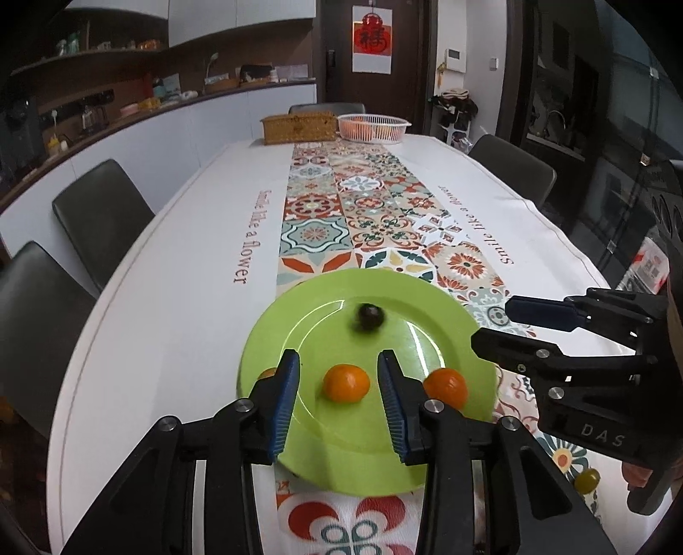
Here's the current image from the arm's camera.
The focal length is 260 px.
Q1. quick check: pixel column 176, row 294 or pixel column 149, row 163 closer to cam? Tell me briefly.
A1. Pixel column 176, row 294.

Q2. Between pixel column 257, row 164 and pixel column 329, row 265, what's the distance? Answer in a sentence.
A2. The distance is about 493 millimeters.

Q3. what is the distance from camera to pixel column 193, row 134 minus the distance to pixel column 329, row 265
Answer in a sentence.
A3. Pixel column 193, row 134 is farther by 1046 millimeters.

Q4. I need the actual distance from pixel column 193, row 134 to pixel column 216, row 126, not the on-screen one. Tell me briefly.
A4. 172 millimeters

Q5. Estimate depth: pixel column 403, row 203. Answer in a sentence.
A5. It's roughly 450 millimeters from the lens.

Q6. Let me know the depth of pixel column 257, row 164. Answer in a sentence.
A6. Pixel column 257, row 164 sits about 637 millimeters away.

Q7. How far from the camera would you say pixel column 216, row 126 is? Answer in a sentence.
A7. It's roughly 1413 millimeters from the lens.

